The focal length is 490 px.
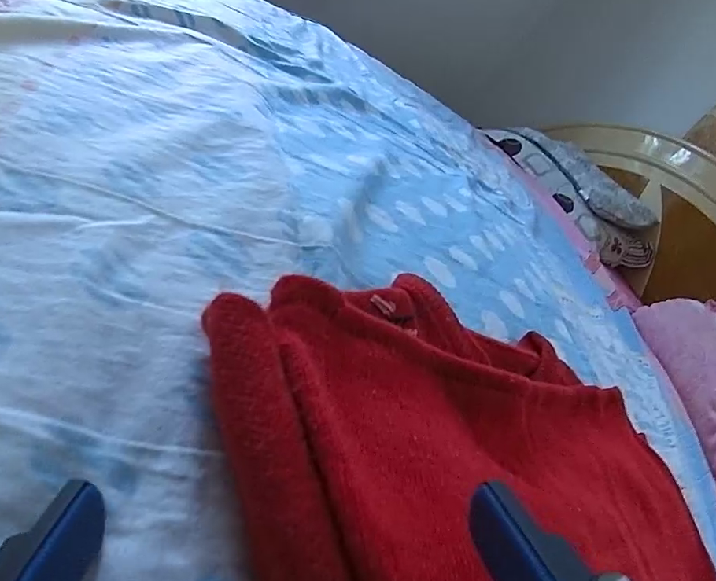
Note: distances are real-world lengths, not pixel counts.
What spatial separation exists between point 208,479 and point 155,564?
0.031m

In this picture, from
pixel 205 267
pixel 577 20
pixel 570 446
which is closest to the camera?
pixel 205 267

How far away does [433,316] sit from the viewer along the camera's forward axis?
24.7 centimetres

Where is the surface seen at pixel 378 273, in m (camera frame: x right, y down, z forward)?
(0.012, -0.010, 0.279)

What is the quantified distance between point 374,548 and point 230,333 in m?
0.070

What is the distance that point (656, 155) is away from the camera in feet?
4.450

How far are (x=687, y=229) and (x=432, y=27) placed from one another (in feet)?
4.463

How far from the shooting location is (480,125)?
85.04 inches

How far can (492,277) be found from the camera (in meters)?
0.407

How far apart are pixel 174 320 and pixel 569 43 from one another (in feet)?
7.474

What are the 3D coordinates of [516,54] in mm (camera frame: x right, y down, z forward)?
(809, -1168, 2086)

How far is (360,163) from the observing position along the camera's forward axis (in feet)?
1.278

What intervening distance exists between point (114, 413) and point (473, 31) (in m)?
2.331

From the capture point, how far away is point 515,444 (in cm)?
21.6

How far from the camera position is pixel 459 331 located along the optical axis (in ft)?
0.836

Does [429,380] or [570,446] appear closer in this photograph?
[429,380]

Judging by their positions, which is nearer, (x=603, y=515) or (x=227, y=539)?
(x=227, y=539)

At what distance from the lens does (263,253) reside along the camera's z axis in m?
0.217

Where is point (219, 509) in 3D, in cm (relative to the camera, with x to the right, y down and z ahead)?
(-3.7, 6.0, 11.8)

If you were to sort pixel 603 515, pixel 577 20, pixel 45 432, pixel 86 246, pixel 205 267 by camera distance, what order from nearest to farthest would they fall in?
1. pixel 45 432
2. pixel 86 246
3. pixel 205 267
4. pixel 603 515
5. pixel 577 20

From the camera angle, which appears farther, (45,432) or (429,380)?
(429,380)

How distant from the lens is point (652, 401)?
1.900 feet

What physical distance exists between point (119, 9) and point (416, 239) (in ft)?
1.156
